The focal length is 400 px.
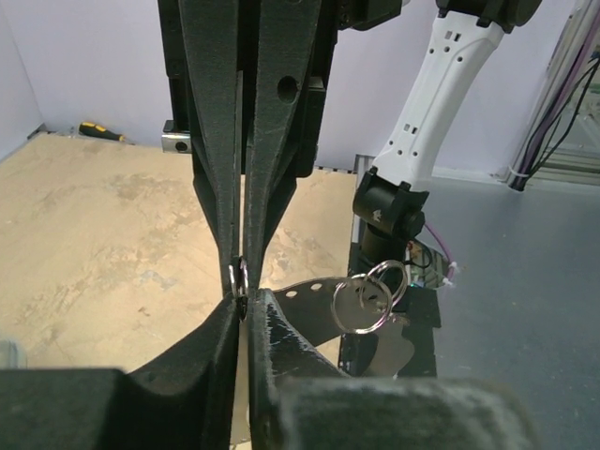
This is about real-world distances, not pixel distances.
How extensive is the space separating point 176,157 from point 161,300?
15.01 inches

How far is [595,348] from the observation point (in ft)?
1.714

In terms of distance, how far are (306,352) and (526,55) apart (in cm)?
75.7

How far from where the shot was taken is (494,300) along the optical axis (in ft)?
1.877

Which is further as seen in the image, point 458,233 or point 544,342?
point 458,233

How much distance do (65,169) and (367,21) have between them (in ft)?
2.326

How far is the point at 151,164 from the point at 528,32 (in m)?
0.694

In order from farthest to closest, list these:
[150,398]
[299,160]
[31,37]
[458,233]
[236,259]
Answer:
1. [31,37]
2. [458,233]
3. [299,160]
4. [236,259]
5. [150,398]

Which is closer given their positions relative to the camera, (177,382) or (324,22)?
(177,382)

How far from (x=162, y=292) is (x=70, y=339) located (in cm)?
12.5

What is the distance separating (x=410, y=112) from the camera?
1.597ft

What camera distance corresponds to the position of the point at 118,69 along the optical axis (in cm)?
80.4

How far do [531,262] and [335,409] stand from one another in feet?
2.293

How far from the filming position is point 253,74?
148mm

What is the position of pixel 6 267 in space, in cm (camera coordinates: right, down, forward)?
(-43.1, 6.2, 55.4)

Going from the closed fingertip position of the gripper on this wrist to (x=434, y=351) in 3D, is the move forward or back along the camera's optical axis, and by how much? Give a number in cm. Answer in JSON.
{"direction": "forward", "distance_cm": 35.4}

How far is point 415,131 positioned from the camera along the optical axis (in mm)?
484

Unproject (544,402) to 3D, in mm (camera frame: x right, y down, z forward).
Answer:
(270, 197, 461)

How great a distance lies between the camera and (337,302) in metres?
0.152

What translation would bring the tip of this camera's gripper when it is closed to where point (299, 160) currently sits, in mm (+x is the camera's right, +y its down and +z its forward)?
(18, -58, 56)

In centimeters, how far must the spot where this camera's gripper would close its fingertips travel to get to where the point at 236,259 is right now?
1.4

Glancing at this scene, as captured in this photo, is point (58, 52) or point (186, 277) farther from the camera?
point (58, 52)

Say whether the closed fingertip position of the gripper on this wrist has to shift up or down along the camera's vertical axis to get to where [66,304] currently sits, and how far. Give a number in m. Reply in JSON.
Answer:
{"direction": "down", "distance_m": 0.081}

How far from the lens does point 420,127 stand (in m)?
0.481

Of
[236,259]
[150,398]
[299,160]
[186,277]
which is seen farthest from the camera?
[186,277]

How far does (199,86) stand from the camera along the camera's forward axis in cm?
14.4

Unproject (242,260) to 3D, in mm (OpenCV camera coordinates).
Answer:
(-22, 13, 149)
